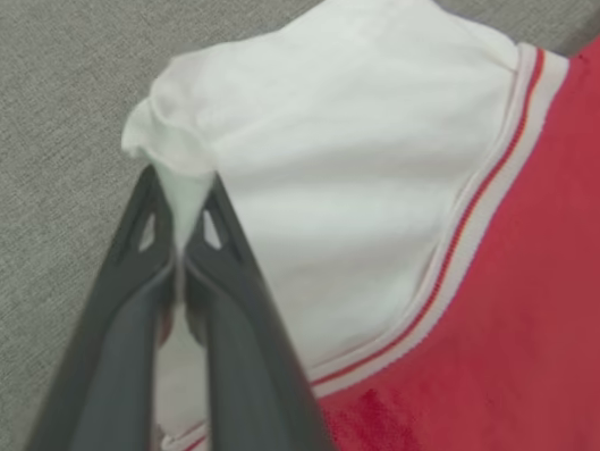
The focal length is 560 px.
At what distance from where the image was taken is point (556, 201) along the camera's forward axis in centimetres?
21.6

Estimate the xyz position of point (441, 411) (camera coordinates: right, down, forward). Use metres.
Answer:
(0.042, 0.057, 0.198)

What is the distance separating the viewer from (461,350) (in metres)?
0.202

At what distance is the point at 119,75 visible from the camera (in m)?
0.217

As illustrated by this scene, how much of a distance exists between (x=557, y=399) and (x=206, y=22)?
0.595 feet

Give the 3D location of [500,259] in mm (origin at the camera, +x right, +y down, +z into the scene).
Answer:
(65, 10, 209)

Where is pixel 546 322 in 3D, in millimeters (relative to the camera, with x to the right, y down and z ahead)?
(77, 30, 208)

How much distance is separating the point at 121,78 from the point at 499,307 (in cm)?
16.0

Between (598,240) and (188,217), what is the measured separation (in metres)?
0.171

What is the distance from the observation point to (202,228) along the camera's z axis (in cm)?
9.0

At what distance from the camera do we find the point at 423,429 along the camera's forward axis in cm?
19.6

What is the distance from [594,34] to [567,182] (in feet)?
0.214

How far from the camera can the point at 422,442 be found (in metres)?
0.195

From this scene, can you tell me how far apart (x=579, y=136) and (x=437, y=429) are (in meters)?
0.114

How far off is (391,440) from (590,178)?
0.113m

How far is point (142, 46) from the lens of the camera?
0.727 ft

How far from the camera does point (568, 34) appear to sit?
236 mm

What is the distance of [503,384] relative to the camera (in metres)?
0.202
